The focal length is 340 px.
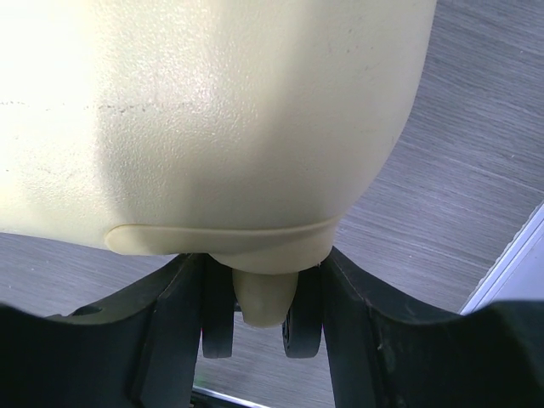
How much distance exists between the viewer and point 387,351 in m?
0.064

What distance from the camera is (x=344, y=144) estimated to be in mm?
85

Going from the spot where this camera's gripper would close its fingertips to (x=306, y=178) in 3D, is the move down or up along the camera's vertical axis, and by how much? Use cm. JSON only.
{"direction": "up", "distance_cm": 2.5}

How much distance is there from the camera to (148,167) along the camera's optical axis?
0.084 m

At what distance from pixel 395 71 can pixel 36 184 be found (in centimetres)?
9.7

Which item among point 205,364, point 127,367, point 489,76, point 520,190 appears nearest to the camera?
point 127,367

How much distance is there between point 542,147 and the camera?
291 mm

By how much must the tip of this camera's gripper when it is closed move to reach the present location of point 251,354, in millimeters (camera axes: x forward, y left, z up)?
(262, 18, -164)

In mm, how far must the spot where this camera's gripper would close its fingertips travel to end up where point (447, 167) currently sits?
234

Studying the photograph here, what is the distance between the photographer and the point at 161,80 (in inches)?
2.96

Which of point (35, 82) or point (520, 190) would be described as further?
point (520, 190)

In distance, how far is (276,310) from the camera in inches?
4.82

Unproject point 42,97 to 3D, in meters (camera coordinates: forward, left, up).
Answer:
(0.078, 0.053, 0.026)

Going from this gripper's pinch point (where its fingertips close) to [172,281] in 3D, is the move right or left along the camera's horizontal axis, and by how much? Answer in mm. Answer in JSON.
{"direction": "left", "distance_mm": 25}

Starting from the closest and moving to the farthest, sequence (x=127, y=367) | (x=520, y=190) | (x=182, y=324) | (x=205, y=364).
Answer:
1. (x=127, y=367)
2. (x=182, y=324)
3. (x=520, y=190)
4. (x=205, y=364)

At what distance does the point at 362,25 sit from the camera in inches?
2.94

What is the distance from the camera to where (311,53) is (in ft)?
0.246

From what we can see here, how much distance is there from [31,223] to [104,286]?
319mm

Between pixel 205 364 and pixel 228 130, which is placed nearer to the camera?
pixel 228 130

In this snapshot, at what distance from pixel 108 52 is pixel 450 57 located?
281mm

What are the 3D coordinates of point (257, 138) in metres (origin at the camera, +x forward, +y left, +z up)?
(0.080, 0.002, 0.017)

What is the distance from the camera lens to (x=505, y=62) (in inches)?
10.49

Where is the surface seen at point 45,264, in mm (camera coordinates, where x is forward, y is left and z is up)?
(375, 252, -65)

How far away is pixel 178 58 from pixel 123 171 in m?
0.031

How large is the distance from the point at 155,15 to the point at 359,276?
8.5 cm

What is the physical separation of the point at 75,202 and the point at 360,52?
3.24 inches

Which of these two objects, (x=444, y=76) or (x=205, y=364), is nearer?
(x=444, y=76)
